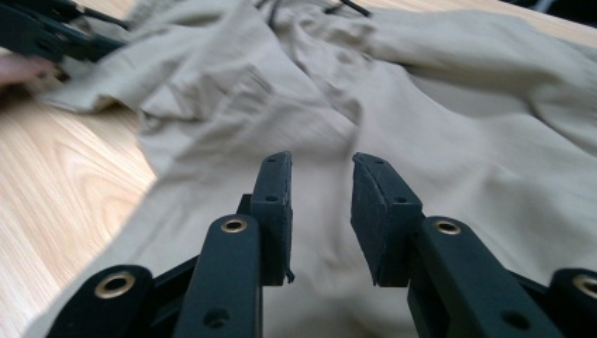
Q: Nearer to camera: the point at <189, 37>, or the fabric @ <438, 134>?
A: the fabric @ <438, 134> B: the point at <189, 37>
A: A
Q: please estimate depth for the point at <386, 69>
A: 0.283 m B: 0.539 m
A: A
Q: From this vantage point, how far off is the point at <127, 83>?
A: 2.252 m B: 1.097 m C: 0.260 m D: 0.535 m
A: C
